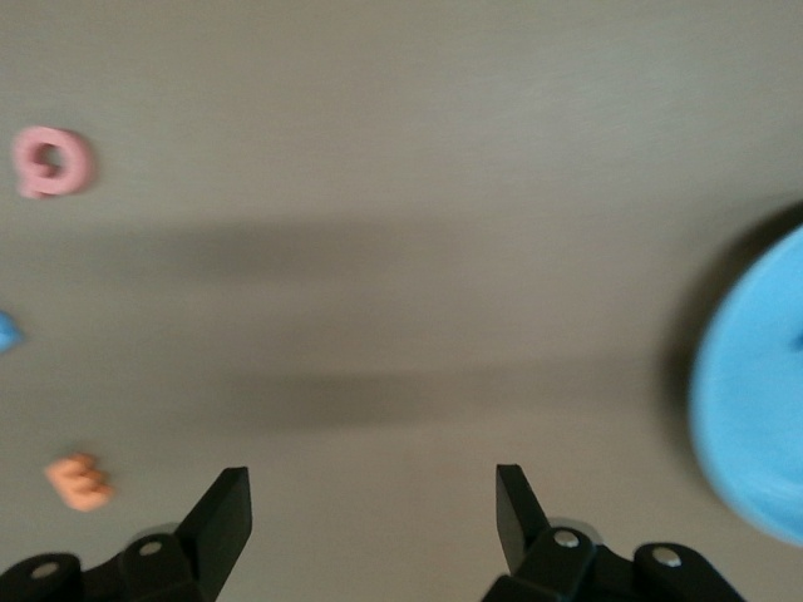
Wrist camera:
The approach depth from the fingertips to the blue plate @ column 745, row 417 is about 100mm.
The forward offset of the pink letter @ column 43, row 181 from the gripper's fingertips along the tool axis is 93mm.
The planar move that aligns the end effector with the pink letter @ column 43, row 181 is 170mm left and 111mm up.
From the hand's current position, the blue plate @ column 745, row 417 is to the right.
